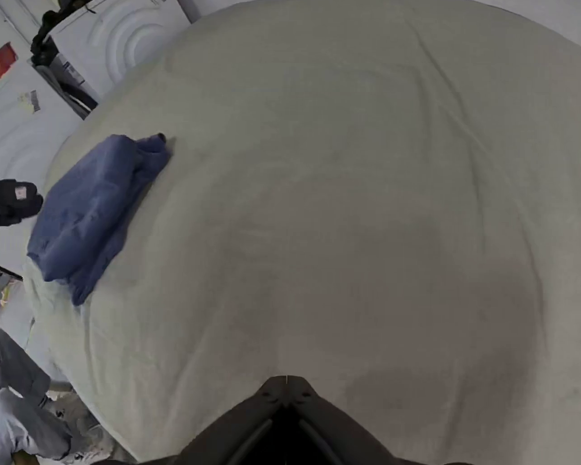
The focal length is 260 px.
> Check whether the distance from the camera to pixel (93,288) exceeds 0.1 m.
yes
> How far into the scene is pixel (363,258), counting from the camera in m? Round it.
The estimated depth of pixel (363,258) from the camera is 0.15 m.
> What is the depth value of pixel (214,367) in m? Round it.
Pixel (214,367) appears at a camera distance of 0.14 m.
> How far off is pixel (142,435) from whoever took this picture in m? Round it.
Pixel (142,435) has a depth from the camera of 0.12 m.
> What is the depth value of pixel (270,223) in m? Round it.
The camera is separated from pixel (270,223) by 0.18 m.
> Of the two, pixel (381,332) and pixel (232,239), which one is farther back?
Comparing how far pixel (381,332) and pixel (232,239) are from the camera, the farther is pixel (232,239).
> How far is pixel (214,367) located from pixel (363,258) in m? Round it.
A string stretched from pixel (214,367) to pixel (363,258) would measure 0.11 m.
